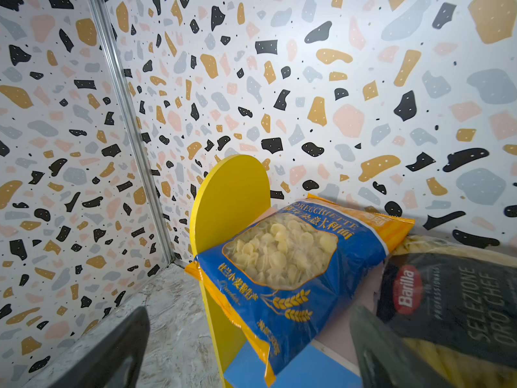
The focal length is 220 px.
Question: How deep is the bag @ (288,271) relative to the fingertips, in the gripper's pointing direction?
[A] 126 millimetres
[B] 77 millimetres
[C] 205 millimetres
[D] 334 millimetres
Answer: A

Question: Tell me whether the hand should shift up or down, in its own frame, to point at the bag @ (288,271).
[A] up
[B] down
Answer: B

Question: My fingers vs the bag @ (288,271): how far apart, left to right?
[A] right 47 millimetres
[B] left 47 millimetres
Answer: A

